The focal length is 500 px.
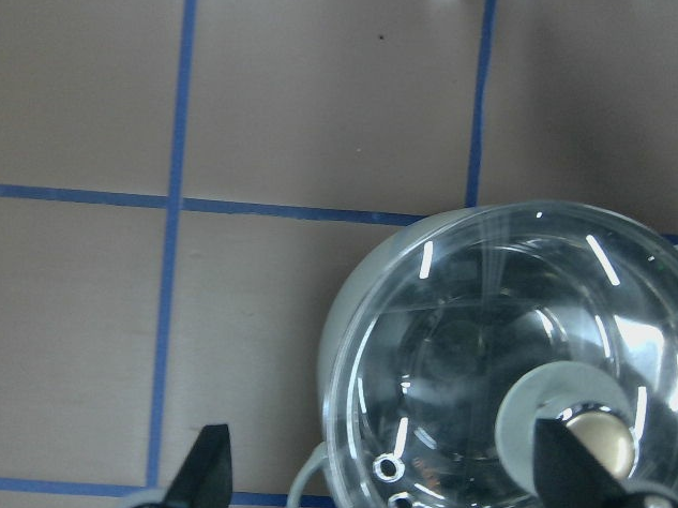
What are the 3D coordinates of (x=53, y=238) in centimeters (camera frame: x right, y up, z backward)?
(-22.2, 1.2, -38.5)

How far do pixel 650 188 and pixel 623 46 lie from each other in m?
0.117

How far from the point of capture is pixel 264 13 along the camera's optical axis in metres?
0.388

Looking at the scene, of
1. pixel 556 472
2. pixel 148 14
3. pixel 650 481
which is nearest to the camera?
pixel 556 472

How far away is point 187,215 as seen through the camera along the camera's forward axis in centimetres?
38.9

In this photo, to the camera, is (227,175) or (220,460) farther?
(227,175)

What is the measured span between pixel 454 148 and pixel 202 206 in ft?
0.672

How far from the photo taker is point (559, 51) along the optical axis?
397 millimetres

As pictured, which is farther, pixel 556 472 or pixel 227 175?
pixel 227 175

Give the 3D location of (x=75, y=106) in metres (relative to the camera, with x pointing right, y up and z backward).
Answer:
(-0.205, 0.114, -0.385)

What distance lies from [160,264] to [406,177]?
206 millimetres

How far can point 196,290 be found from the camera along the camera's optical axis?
0.391 m

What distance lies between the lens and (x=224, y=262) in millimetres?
391

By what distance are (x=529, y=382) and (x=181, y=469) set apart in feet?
0.631

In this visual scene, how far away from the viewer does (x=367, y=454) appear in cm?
31.8

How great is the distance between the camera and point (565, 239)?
0.313 meters

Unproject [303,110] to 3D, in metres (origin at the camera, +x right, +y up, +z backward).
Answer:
(-0.028, 0.113, -0.390)

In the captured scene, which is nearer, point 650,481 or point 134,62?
point 650,481

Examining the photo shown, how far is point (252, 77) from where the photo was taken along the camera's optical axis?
1.275 ft

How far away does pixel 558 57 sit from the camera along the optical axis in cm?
39.7

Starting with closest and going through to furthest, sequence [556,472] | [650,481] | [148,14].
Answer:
[556,472] → [650,481] → [148,14]

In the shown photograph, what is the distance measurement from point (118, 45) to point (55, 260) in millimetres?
174

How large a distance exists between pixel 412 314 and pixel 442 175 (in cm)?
12.4
